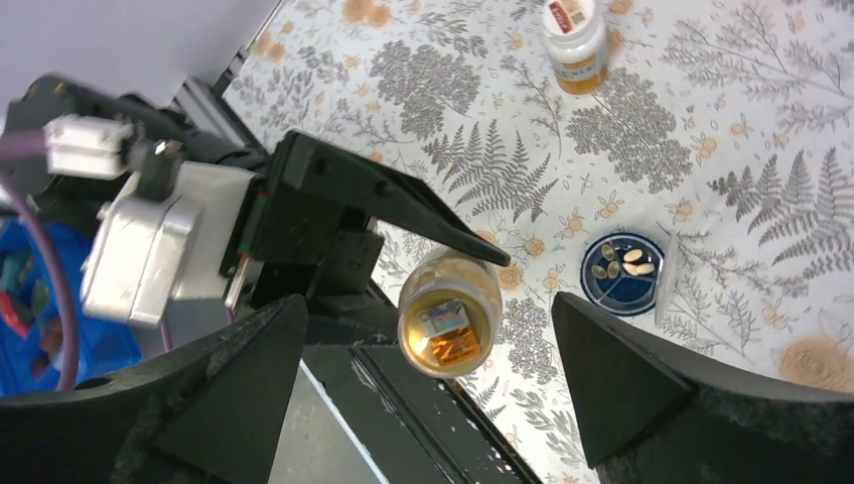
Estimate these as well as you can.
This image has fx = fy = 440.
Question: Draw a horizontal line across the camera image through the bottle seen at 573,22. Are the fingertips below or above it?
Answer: below

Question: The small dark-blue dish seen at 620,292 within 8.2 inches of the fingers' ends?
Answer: nope

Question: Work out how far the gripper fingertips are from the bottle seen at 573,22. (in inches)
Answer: about 11.4 inches

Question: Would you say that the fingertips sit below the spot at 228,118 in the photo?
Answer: yep

